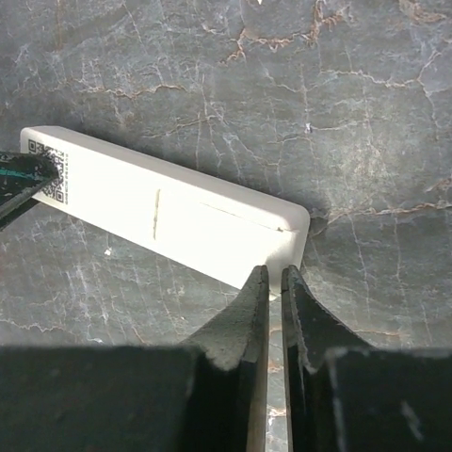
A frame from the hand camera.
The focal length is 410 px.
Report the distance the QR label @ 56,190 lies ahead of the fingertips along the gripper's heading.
Approx. 0.054 meters.

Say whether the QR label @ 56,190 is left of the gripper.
Yes.

